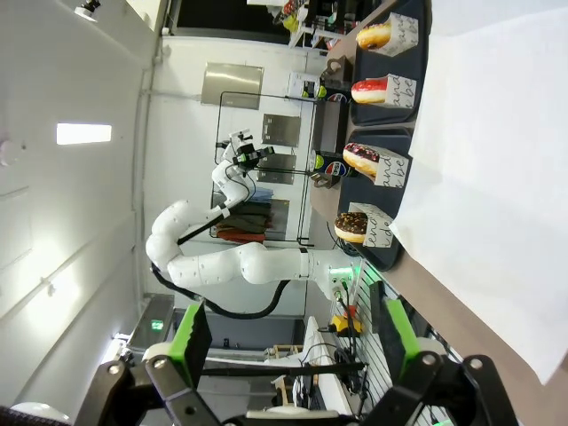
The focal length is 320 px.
Q: Say the depth of point (190, 21).
A) 2.05 metres B) 3.59 metres
A: B) 3.59 metres
Q: I'd like the distance from the camera to point (192, 194).
A) 2.04 metres B) 4.28 metres C) 9.00 metres D) 18.93 metres
A: B) 4.28 metres
Q: How far back from the lens is point (154, 53)?
A) 7.26 metres B) 3.70 metres C) 14.26 metres D) 1.88 metres
A: B) 3.70 metres
Q: How far is point (208, 164) from where the picture was taken?
A) 4.17 metres B) 0.84 metres C) 1.43 metres D) 2.44 metres
A: A) 4.17 metres
Q: From where this photo was taken, how far away is point (247, 306)?
A) 4.68 metres B) 10.27 metres
A: A) 4.68 metres
Q: What's farther from the viewpoint: point (335, 206) or point (40, 234)?
A) point (40, 234) B) point (335, 206)
A: A) point (40, 234)
Q: How far is point (335, 206) located from point (190, 21)?
A) 3.99 metres B) 8.04 metres
A: A) 3.99 metres
